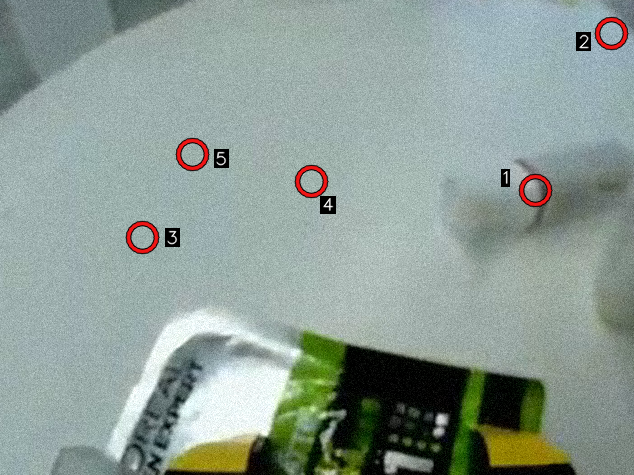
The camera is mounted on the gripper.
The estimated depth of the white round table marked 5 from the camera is 0.26m.
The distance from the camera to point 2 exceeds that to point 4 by 0.23m.
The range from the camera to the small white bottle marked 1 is 0.15m.
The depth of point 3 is 0.21m.
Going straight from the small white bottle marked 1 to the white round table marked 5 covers 0.22m.
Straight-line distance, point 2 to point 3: 0.74m.
